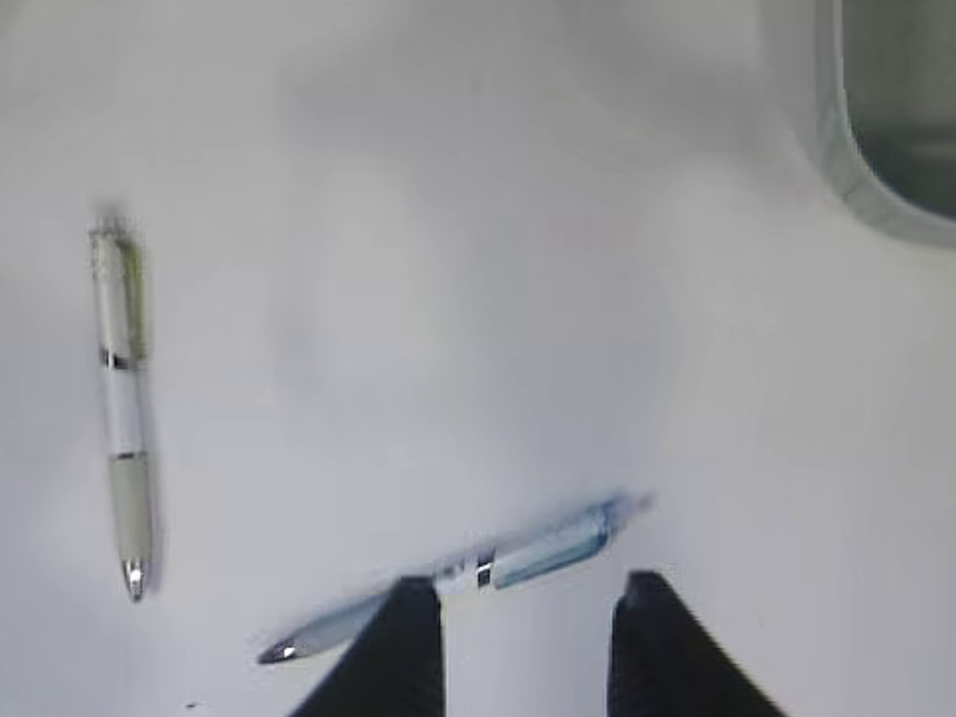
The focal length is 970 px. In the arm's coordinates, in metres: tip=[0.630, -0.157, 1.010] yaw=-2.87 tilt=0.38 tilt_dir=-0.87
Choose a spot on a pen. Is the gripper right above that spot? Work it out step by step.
Pen: at (117, 257)
Spot straight below the gripper: (615, 421)
Error right in the image ~ -0.182 m
Error up in the image ~ 0.059 m
Image right, in the arm's axes = (cos(yaw), sin(yaw)) = (cos(-2.87), sin(-2.87)) = (-0.963, -0.268)
Image up, in the arm's axes = (-sin(yaw), cos(yaw)) = (0.268, -0.963)
Move = error right * image right + error up * image up = -0.182 * (-0.963, -0.268) + 0.059 * (0.268, -0.963) = (0.191, -0.008) m
Target = tip + move = (0.630, -0.157) + (0.191, -0.008) = (0.821, -0.165) m
Length of the move = sqrt(0.191**2 + (-0.008)**2) = 0.191 m
Lined up (within 0.02 m)? 0.191 >= 0.02, so no
